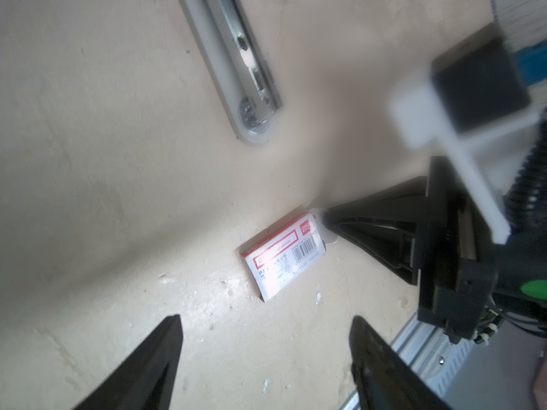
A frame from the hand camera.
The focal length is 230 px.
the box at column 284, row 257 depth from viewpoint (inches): 7.6
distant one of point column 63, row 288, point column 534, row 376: point column 534, row 376
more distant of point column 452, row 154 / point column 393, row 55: point column 393, row 55
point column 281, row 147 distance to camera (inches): 7.8
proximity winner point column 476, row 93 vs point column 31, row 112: point column 476, row 93
